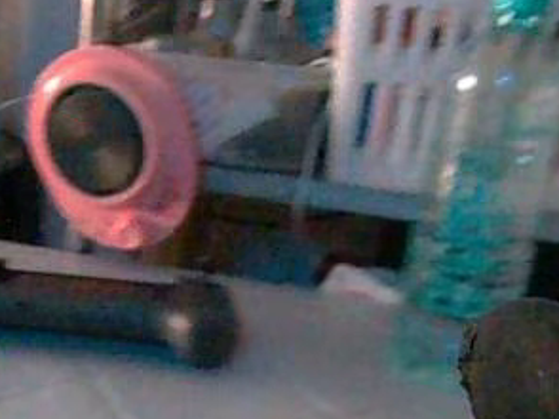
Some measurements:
Prompt: How far into the scene is the spot at pixel (350, 263), counting from the camera? Use cm. Tell me briefly.
Response: About 64.8cm.

Prompt: Along the viewing direction, how far away is the spot at pixel (48, 172)? Use cm. Answer in a sentence.
Response: The camera is 56.7cm from the spot at pixel (48, 172).

Prompt: What distance is the spot at pixel (531, 399) from the camera at? Use cm. Tell me briefly.
Response: Around 8.5cm.

Prompt: From where the camera stands, is the spot at pixel (101, 153) or the spot at pixel (540, 31) closer? Answer in a sentence.
Response: The spot at pixel (540, 31) is nearer the lens.

Prompt: i need the depth for the spot at pixel (206, 372)
Use cm. Answer in a sentence.
Response: Its depth is about 46.2cm.

Prompt: Is the separation between the spot at pixel (341, 130) and the camera under 22cm? (yes/no)
Response: no

